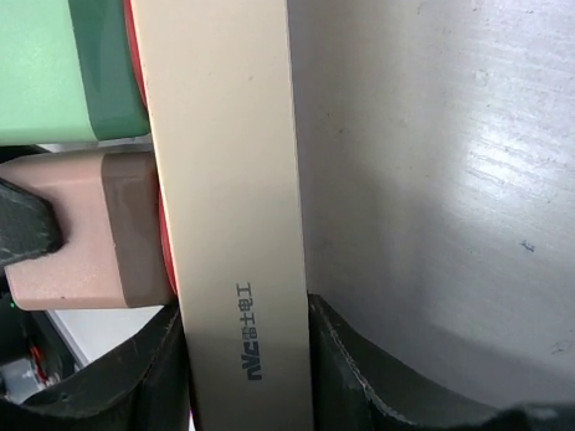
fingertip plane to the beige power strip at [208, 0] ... 0.009 m.
